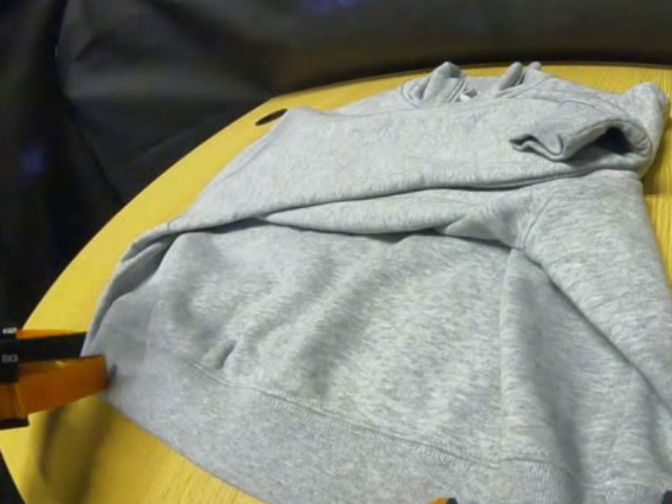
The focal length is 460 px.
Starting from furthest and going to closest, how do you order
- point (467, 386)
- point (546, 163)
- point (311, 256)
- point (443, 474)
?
point (311, 256) → point (546, 163) → point (467, 386) → point (443, 474)

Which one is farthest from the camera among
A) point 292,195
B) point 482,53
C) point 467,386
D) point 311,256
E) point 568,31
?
point 482,53

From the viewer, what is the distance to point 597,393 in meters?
0.14

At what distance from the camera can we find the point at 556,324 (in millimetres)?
172

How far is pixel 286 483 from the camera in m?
0.17

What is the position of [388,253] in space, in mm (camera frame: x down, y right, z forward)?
(1, 29, 251)

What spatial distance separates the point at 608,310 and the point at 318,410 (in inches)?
5.40

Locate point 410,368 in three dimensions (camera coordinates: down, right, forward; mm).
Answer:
(57, 31, 187)

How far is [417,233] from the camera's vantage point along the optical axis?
256mm

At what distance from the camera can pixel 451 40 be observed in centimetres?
56.6

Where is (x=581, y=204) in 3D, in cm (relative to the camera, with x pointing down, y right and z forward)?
(-3.1, 12.4, 20.6)

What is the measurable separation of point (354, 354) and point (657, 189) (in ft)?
0.70

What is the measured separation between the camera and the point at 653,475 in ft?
0.33

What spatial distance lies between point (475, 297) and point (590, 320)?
2.27 inches

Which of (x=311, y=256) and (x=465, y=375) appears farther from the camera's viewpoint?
(x=311, y=256)

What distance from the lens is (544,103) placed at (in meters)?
0.33

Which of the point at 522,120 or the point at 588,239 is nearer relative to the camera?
the point at 588,239

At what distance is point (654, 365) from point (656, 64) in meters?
0.52

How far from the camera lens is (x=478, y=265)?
0.721ft

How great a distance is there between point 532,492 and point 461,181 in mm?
202

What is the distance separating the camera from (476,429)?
0.493 feet

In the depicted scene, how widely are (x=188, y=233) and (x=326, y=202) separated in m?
0.13

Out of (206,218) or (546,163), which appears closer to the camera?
(546,163)
